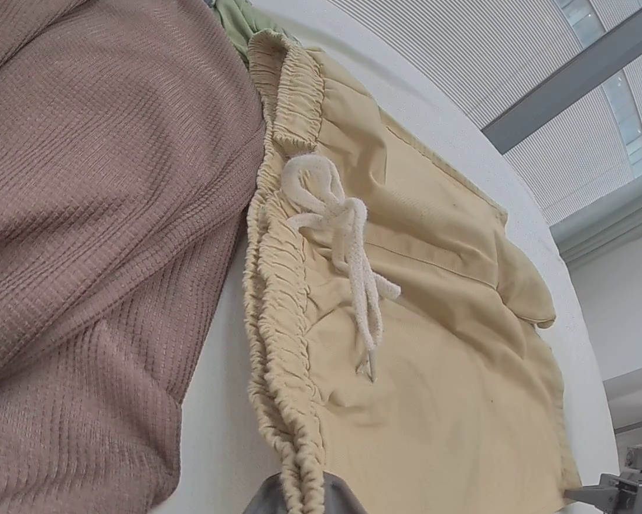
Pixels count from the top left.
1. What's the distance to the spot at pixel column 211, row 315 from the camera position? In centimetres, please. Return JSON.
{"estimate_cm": 12.4}
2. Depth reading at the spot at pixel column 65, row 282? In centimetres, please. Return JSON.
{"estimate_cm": 7.5}
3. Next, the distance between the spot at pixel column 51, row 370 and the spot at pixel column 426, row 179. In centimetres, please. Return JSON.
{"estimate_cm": 28.7}
